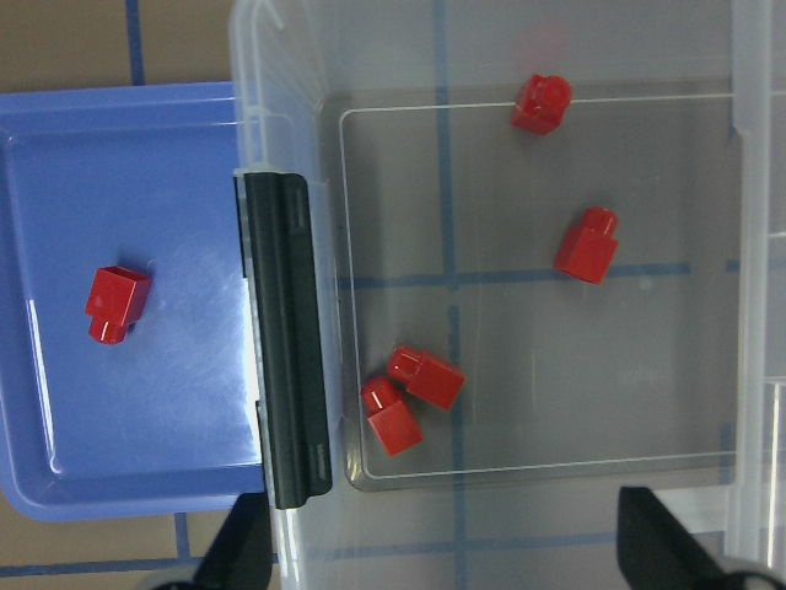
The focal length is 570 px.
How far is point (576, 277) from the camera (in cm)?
43.7
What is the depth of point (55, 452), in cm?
46.4
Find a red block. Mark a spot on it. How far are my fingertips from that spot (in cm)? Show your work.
Where the fingertips would meet: pixel (440, 501), depth ≈ 16.0 cm
Red block: pixel (432, 380), depth ≈ 43.4 cm
Forward = object depth − fingertip depth = 43.4 − 16.0 = 27.4 cm
Right of the fingertips ≈ 1.5 cm
Down from the fingertips ≈ 0.6 cm
Total distance = √(forward² + right² + down²) = √(27.4² + 1.5² + 0.6²) = 27.4 cm
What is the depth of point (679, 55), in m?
0.438
